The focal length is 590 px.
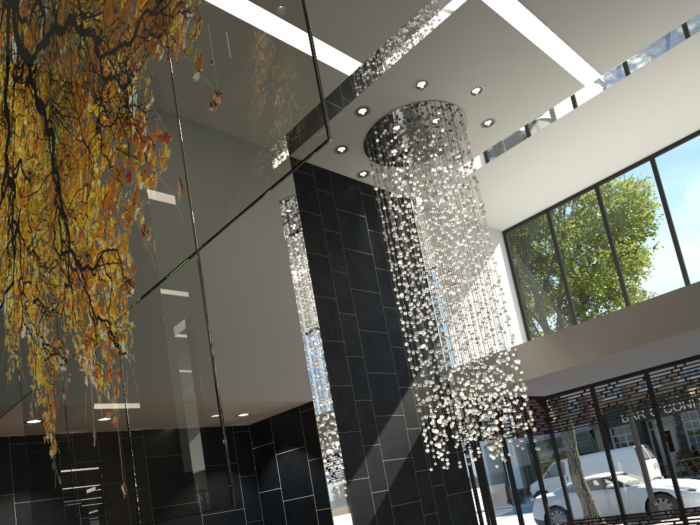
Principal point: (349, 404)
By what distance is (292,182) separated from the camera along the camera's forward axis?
23.8 ft

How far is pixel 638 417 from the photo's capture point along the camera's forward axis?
9151mm

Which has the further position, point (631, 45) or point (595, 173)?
point (595, 173)

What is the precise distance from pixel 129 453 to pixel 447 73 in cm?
628

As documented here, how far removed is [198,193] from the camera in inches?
51.1

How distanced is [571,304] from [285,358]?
567cm

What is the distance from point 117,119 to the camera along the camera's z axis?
1.60 m

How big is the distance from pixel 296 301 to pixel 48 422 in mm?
4969

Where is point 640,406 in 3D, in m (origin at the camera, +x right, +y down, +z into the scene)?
(4.46, 0.04, 9.04)

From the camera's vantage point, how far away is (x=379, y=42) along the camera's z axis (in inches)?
227

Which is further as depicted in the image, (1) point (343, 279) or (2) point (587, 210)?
(2) point (587, 210)

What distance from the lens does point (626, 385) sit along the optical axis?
9241mm

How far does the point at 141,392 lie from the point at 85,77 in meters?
1.00

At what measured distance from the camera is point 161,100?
1415 mm

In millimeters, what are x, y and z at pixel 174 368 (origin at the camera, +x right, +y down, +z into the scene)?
(-412, -83, 1387)

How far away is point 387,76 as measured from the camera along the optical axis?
6261mm

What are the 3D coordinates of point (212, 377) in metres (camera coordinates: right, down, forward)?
(-0.29, -0.06, 1.27)

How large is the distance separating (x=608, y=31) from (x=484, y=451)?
530 centimetres

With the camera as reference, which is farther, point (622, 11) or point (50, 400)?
point (622, 11)

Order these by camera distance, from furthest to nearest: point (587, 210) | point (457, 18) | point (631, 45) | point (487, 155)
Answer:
point (587, 210) → point (487, 155) → point (631, 45) → point (457, 18)

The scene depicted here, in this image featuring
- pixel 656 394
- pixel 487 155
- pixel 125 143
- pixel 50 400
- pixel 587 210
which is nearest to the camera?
pixel 125 143

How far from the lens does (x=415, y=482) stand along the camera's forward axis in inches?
295

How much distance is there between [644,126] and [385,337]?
4655 mm
